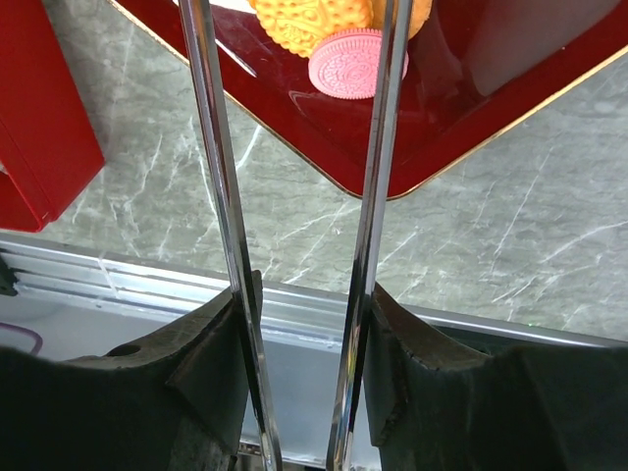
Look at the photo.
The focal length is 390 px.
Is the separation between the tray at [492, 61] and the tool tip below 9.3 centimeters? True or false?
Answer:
false
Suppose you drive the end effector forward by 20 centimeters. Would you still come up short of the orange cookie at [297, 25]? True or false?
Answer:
false
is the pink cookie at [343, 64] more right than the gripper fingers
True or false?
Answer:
true
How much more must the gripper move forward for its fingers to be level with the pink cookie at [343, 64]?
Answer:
8.4 centimeters
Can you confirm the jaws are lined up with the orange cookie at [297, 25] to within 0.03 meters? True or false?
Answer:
false
